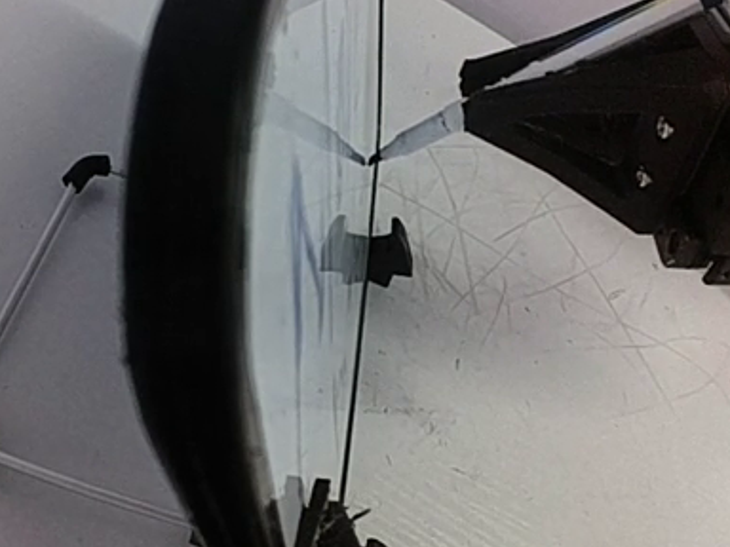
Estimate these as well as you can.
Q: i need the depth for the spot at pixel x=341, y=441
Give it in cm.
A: 27.1 centimetres.
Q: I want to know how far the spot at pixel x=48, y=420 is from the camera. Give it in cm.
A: 21.7 centimetres.
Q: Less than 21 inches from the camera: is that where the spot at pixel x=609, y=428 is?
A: Yes.
